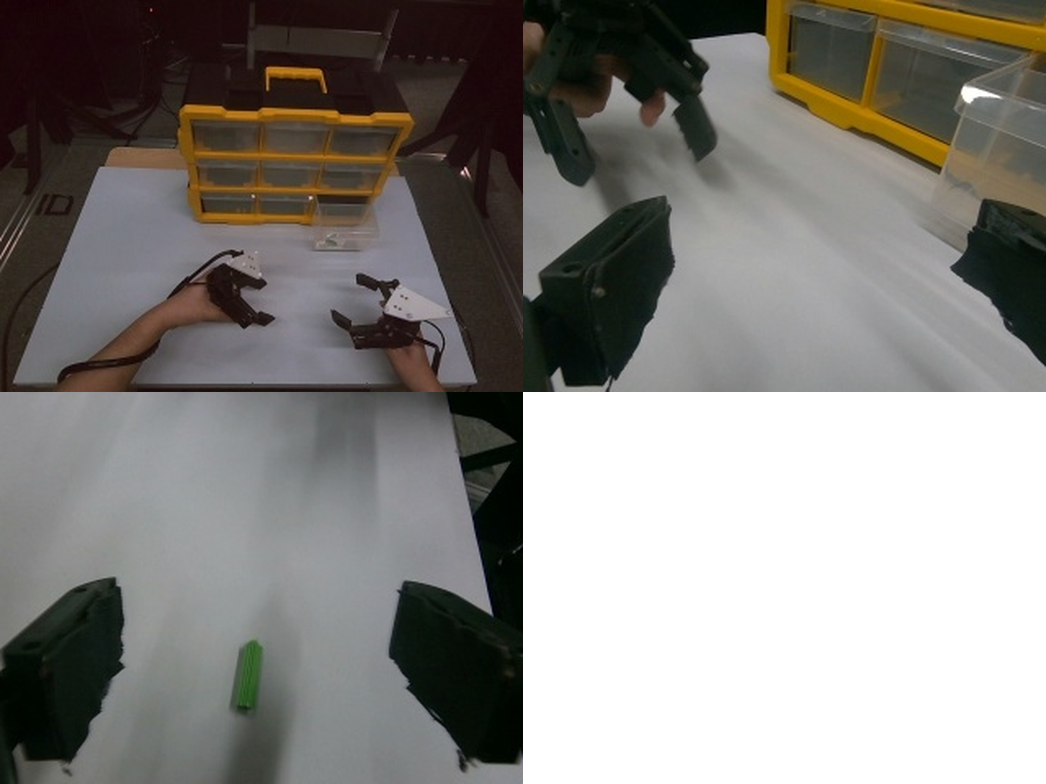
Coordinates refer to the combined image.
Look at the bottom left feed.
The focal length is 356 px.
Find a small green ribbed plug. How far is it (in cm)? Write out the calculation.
Location: (249, 675)
Edges: (242, 712), (252, 641)
Apparent size = √((252 - 242)² + (712 - 641)²) = 72 px
Physical size ≈ 2.7 cm
Distance from the camera = focal length · physical size / apparent size = 356 · 2.7 / 72 = 13.4 cm
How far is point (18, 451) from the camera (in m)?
0.158
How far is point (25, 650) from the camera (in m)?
0.063
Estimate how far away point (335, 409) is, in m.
0.227
